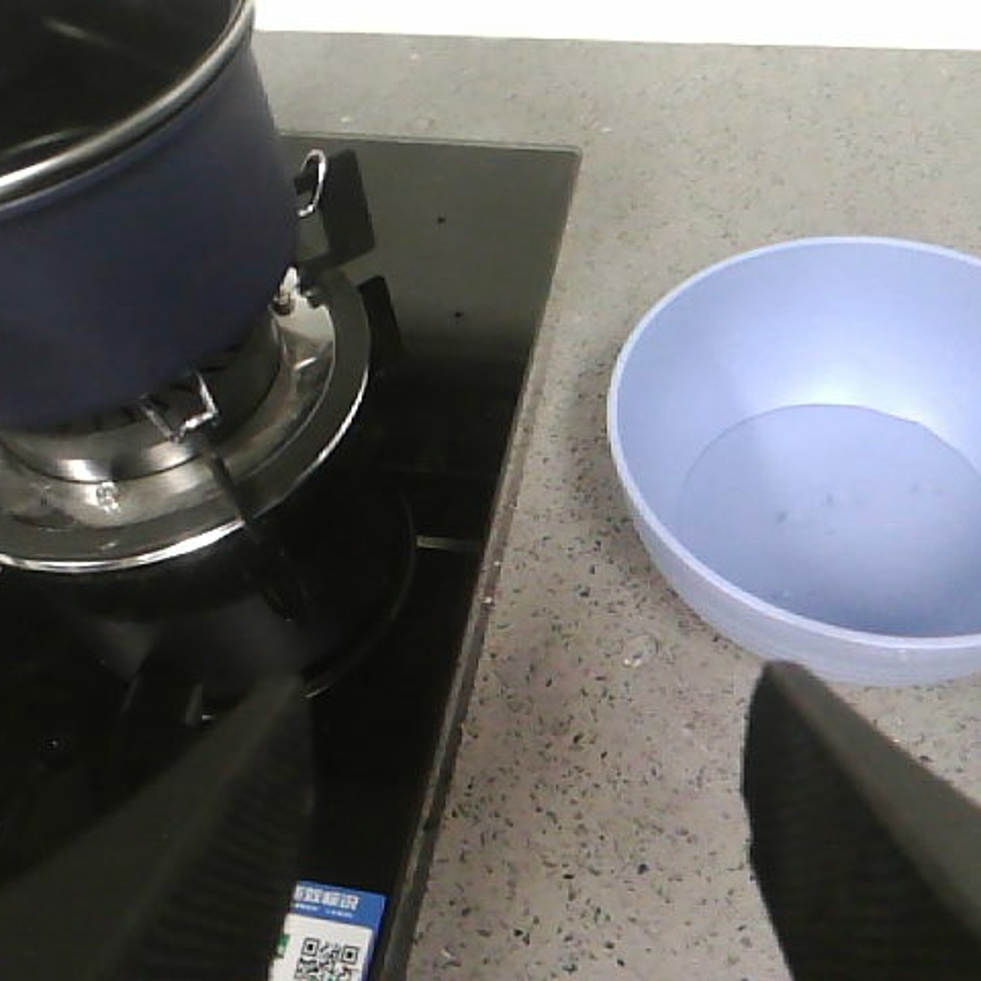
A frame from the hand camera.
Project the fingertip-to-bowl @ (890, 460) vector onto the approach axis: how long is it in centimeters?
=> 23.1
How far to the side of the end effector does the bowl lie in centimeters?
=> 12.7 to the right
